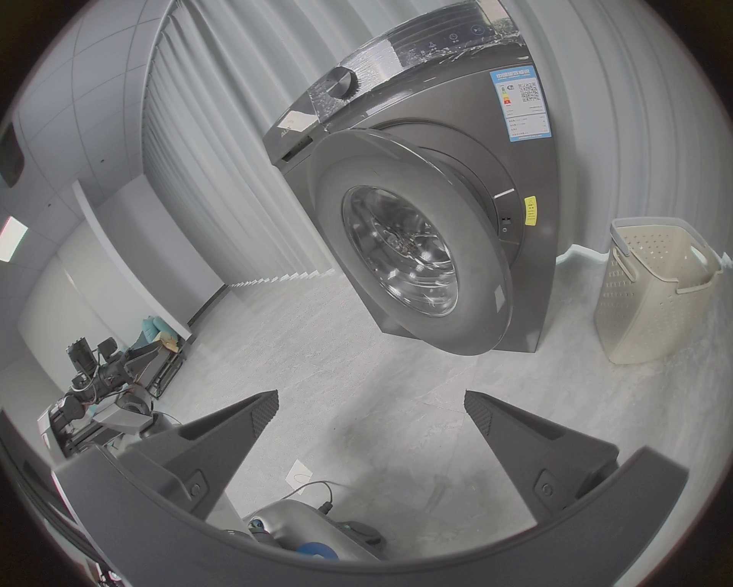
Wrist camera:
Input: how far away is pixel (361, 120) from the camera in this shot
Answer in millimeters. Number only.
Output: 286
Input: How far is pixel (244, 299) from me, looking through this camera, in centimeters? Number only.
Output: 229.5
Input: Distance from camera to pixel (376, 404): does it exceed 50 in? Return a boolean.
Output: false
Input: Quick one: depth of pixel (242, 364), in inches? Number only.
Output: 47.5
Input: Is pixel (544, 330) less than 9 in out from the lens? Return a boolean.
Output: false
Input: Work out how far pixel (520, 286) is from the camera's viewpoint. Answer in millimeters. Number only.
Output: 375
